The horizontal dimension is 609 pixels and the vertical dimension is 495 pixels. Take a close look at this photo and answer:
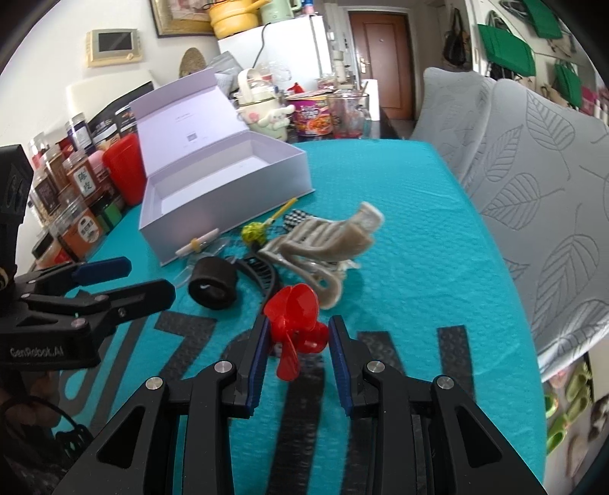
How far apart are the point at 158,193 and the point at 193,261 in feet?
0.887

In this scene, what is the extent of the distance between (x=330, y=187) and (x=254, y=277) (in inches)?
6.84

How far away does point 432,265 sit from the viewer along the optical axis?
18.4 centimetres

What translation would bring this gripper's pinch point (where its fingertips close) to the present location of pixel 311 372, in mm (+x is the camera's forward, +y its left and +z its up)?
(16, -7, -40)

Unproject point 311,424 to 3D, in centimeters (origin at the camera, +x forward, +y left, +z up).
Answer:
(12.0, -0.7, -10.2)

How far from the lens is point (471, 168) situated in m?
0.352

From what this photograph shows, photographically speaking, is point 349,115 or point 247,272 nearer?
point 247,272

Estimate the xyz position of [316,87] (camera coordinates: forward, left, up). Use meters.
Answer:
(0.850, -0.078, 0.776)

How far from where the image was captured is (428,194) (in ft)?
0.821

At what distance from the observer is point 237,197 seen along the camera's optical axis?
0.257m

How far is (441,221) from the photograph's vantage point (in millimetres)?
217

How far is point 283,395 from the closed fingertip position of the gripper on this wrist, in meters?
0.055

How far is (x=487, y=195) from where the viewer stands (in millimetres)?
307

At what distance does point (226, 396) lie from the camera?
2.56 inches

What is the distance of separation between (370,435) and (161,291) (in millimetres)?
149

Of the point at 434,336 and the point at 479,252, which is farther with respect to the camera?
the point at 479,252

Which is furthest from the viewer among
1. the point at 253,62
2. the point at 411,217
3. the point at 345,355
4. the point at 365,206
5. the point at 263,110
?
the point at 253,62

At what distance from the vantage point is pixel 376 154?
338 millimetres

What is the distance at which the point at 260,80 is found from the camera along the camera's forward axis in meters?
0.383

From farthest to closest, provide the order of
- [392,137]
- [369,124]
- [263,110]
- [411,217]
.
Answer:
[392,137] → [263,110] → [369,124] → [411,217]

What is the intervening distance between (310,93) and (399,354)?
0.594 metres

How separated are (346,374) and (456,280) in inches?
5.96

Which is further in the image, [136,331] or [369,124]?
[369,124]

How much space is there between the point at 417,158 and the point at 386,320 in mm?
277

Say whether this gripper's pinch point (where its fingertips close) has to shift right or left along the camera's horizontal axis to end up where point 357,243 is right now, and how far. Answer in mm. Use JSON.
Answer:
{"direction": "right", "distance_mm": 29}

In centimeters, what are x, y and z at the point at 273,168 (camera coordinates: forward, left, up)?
(25.9, 3.0, 10.7)

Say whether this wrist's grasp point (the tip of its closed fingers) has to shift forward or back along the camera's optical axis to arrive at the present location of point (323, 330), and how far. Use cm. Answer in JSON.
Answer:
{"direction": "back", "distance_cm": 1.8}
